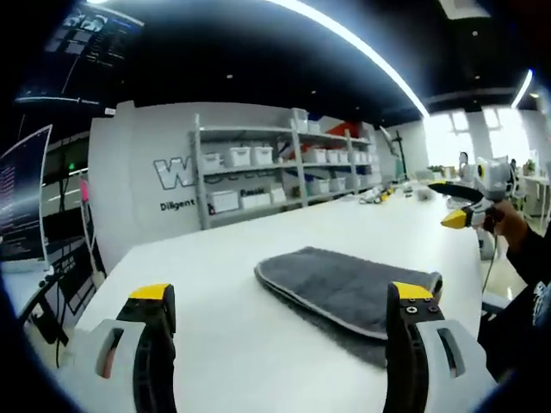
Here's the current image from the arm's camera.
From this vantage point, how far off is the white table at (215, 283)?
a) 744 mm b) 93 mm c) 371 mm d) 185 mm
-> c
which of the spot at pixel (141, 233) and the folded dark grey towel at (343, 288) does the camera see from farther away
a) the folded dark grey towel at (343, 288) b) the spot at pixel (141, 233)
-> b
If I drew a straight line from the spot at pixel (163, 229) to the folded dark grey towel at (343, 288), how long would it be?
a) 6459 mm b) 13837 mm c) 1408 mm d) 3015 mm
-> d
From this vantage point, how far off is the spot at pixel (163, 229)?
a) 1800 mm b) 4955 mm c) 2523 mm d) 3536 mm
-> c
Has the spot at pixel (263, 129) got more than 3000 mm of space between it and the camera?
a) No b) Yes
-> a
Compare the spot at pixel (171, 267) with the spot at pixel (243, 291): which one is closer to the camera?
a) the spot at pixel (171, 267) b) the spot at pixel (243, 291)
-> b
